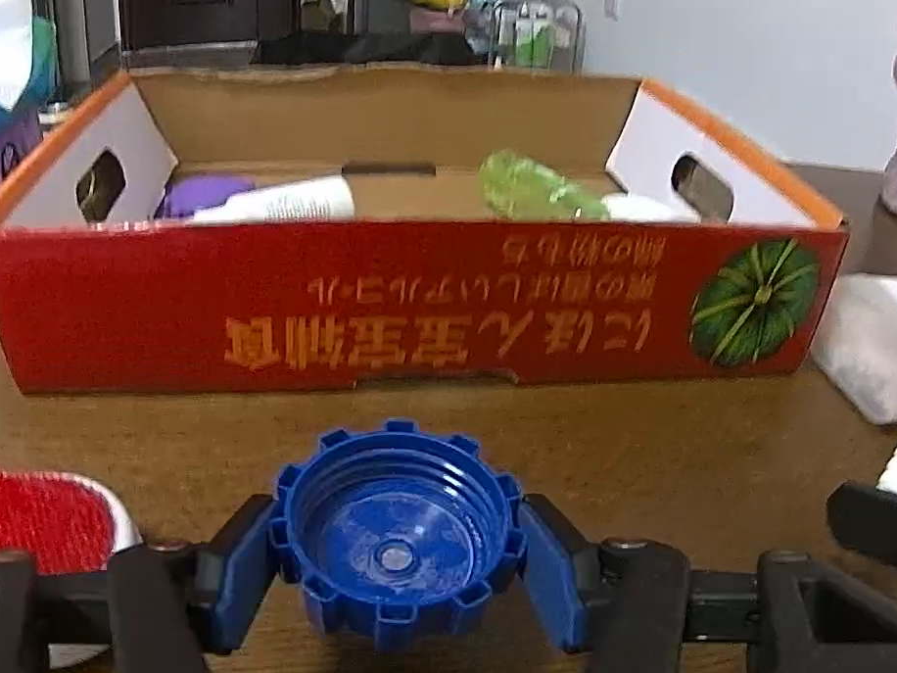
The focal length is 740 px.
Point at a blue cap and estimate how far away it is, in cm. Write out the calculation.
Location: (396, 534)
Edges: (277, 555), (517, 514)
Apparent size = √((517 - 277)² + (555 - 514)²) = 243 px
Actual size ≈ 4.8 cm
Distance from the camera = focal length × actual size / apparent size = 740 × 4.8 / 243 = 14.6 cm
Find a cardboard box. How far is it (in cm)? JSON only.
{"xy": [102, 295], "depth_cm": 23.1}
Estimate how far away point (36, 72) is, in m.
0.345
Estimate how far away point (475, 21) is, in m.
1.958
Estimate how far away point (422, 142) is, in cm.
44.4
